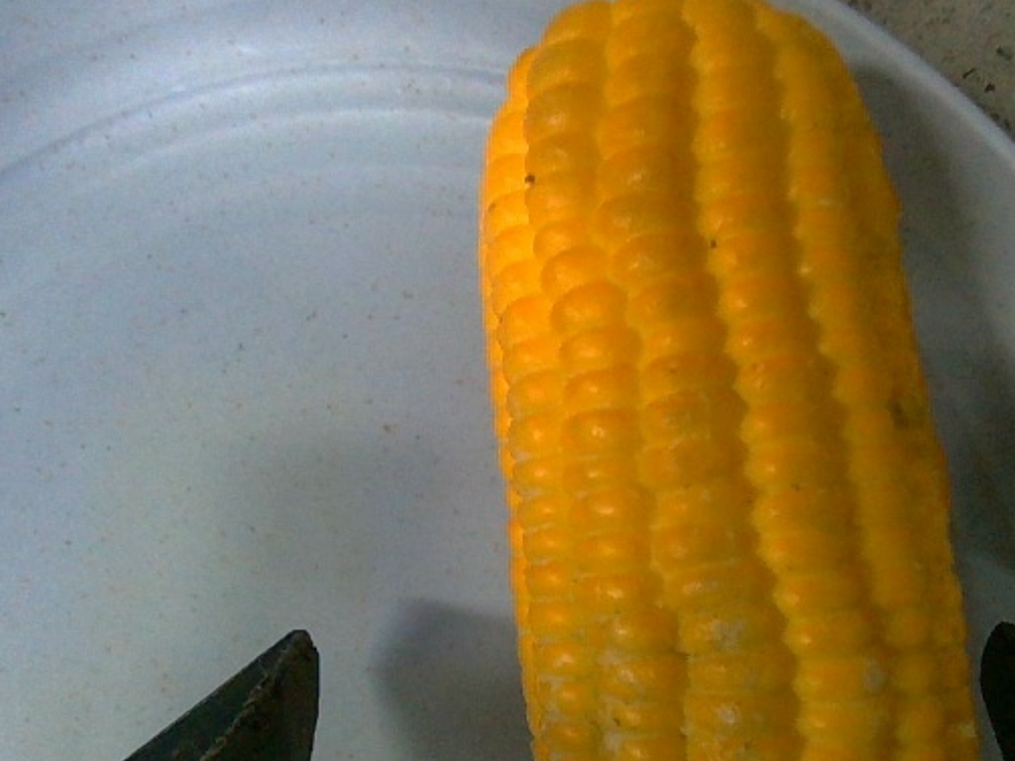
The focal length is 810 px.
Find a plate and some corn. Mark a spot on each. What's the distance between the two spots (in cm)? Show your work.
Plate: at (214, 428), depth ≈ 11.8 cm
Corn: at (739, 602), depth ≈ 7.2 cm
Difference across the image ≈ 7.1 cm
Depth difference = 11.8 - 7.2 = 4.6 cm
Total distance = √(difference across the image² + depth difference²) = √(7.1² + 4.6²) = 8.5 cm
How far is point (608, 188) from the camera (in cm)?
8.0
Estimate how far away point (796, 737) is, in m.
0.070
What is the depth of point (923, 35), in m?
0.143
